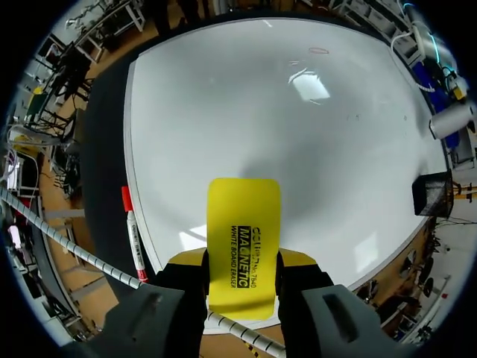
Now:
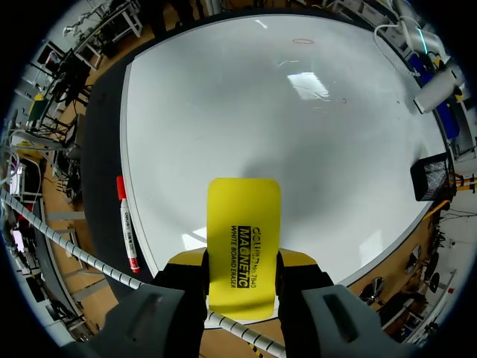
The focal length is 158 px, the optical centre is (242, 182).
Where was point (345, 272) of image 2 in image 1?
[343, 275]
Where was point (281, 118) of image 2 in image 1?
[285, 123]
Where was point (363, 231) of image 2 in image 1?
[359, 234]
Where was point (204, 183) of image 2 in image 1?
hidden
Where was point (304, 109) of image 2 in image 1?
[308, 114]
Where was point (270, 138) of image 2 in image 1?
[274, 143]
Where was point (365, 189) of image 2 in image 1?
[362, 195]
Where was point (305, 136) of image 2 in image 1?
[307, 142]
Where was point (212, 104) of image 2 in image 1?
[217, 106]
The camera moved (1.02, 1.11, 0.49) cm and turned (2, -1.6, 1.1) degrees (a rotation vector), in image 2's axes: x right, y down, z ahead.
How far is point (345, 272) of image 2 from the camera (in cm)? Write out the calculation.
Match in image 1: (343, 275)
Lens distortion: too large to triangulate
Estimated depth ≈ 16.4 cm
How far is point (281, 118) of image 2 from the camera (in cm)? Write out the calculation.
Match in image 1: (285, 123)
Lens distortion: too large to triangulate
Estimated depth ≈ 19.0 cm
